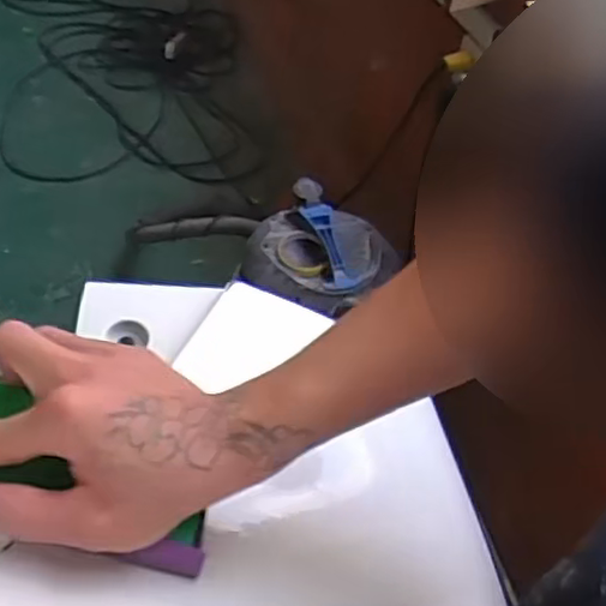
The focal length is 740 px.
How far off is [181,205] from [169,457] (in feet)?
5.372

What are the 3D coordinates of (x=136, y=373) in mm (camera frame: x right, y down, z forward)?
(-83, 35, 376)

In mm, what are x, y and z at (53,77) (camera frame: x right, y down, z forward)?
(-753, -679, 2182)

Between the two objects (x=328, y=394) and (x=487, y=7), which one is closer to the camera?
(x=328, y=394)

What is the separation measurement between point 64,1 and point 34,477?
8.072 ft

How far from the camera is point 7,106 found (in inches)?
82.87

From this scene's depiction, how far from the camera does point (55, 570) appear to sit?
35.8 centimetres

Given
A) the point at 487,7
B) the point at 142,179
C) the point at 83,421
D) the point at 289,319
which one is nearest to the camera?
the point at 83,421

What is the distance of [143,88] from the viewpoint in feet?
7.259

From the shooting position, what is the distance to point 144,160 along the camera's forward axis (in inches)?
80.82

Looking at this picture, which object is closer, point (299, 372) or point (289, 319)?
point (299, 372)

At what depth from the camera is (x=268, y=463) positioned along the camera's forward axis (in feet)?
1.179

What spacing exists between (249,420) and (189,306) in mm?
184

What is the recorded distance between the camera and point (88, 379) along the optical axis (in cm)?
35.8

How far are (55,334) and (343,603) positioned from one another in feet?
0.667

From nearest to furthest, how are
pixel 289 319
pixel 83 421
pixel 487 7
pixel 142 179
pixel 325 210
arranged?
pixel 83 421 → pixel 289 319 → pixel 487 7 → pixel 325 210 → pixel 142 179

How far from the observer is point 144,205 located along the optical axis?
1.963 meters

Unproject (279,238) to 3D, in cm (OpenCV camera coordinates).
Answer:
(-4.0, -10.7, 121.1)

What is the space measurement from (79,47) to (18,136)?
435 millimetres

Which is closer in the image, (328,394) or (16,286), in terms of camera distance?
(328,394)

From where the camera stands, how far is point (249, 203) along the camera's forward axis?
194.7 centimetres

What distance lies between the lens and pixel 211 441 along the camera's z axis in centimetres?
35.6

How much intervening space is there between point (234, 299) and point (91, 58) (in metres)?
2.018
